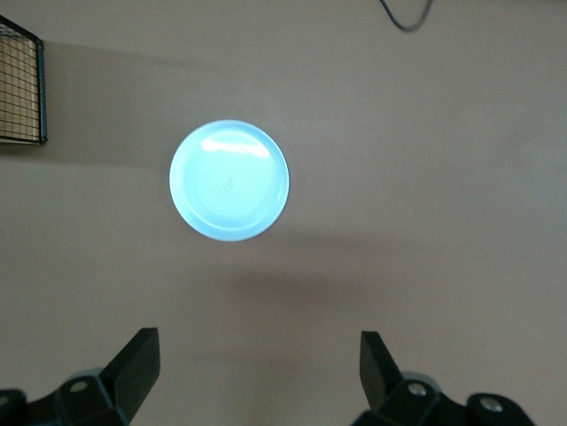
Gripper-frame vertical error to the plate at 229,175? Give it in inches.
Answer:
3.0 in up.
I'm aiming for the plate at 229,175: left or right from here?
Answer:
Left.
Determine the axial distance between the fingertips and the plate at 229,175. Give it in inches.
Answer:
~15.5 in.
